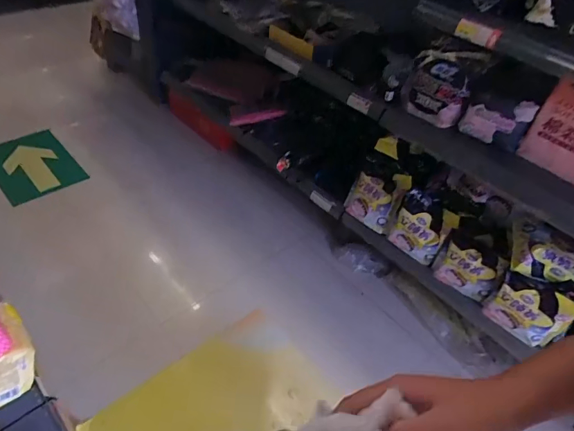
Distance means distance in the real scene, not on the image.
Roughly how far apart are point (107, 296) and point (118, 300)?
43 millimetres

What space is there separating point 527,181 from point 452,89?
0.311 meters

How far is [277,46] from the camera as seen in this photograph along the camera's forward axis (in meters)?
1.373

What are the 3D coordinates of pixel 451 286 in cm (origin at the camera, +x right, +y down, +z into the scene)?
(47.9, 20.8, 121.1)

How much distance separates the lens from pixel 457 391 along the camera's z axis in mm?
283

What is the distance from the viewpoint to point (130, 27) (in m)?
1.892

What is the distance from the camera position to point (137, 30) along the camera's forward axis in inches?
73.07

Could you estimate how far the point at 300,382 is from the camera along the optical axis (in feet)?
3.792

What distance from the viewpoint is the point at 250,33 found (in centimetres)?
148.9

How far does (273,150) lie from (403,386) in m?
1.371

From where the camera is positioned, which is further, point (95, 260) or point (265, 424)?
point (95, 260)

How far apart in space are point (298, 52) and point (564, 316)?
44.15 inches

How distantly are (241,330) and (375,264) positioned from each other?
51.5 cm

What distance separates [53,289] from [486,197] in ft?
4.881

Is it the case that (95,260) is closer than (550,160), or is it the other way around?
(550,160)

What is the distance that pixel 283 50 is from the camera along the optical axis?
1.430m

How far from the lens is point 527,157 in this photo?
1.087 metres

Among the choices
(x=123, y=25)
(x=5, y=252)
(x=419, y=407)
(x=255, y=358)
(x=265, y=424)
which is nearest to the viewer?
(x=419, y=407)

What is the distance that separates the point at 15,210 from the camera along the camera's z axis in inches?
58.12

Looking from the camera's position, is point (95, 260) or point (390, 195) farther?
point (95, 260)

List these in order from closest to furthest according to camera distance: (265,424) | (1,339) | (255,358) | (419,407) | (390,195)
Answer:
1. (419,407)
2. (1,339)
3. (265,424)
4. (255,358)
5. (390,195)

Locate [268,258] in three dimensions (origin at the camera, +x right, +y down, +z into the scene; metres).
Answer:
(-0.070, 0.164, 1.543)

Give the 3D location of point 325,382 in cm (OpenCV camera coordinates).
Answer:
(10.8, 48.0, 117.0)
